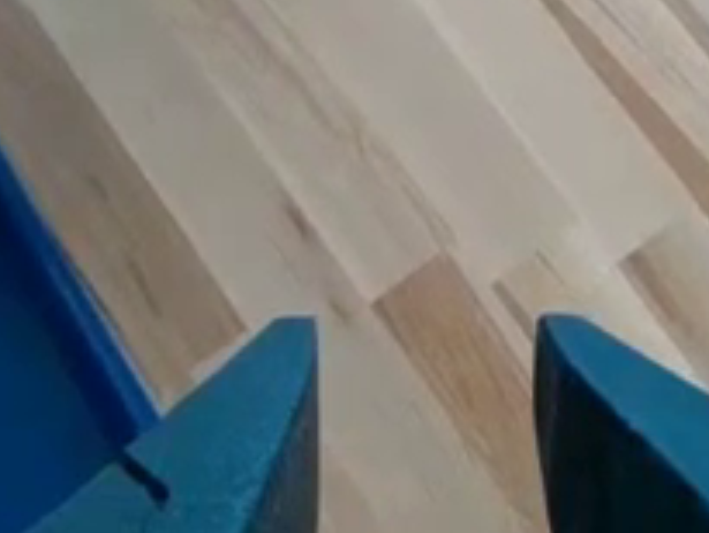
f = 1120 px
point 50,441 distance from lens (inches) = 17.1
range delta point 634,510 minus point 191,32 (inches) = -15.1
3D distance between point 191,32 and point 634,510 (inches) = 16.1
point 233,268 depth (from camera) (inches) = 17.7
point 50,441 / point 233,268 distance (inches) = 3.8
